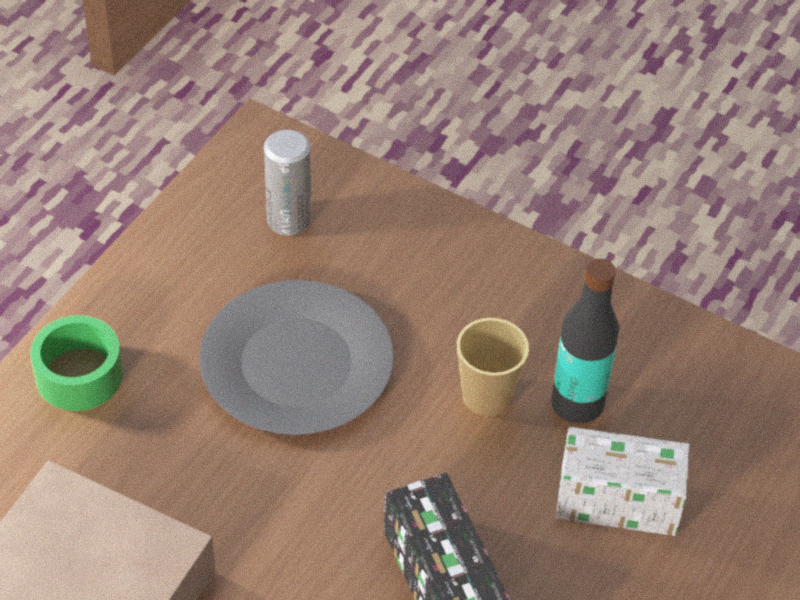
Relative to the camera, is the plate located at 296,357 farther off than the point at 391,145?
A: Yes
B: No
B

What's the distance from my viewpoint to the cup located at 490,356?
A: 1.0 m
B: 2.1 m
B

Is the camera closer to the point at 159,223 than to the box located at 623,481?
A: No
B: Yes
A

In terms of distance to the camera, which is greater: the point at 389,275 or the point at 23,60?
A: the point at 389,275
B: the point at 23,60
B

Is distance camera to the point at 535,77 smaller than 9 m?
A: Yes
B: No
A

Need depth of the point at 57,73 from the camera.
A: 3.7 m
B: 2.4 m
A

